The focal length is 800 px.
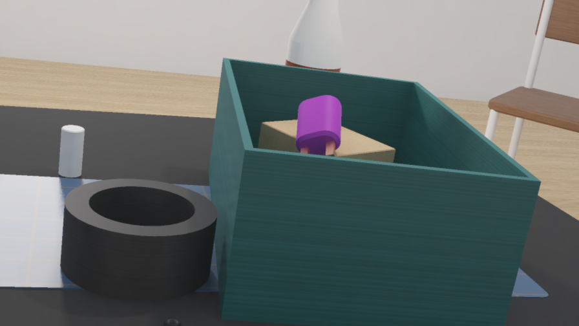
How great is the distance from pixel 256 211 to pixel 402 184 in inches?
3.80

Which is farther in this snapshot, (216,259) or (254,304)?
(216,259)

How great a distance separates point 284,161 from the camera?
50.6cm

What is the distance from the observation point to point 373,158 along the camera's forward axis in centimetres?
67.7

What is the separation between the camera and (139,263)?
0.532m

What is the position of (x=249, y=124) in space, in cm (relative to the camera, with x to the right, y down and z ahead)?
(-4.1, -3.9, 80.1)

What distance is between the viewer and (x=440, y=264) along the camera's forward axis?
54.3cm

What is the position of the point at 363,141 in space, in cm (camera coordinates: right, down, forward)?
(6.5, -1.9, 70.0)

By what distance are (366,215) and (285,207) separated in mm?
54

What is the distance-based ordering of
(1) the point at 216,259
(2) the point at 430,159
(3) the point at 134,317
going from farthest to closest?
(2) the point at 430,159 → (1) the point at 216,259 → (3) the point at 134,317

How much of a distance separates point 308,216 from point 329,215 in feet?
0.046

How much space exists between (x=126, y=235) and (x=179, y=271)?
1.89 inches

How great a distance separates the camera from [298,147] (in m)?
0.648

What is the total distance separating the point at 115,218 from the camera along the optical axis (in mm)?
612

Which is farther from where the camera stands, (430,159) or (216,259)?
(430,159)

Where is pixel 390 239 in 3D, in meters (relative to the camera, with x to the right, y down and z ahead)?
(0.068, 0.051, 0.533)

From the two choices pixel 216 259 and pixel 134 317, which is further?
pixel 216 259

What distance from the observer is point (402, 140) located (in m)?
0.825

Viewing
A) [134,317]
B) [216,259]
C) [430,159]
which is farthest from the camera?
[430,159]

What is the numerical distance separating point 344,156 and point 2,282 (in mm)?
278

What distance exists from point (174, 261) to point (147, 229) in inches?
1.12

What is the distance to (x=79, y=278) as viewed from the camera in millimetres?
545

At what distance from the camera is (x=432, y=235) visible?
1.757 ft
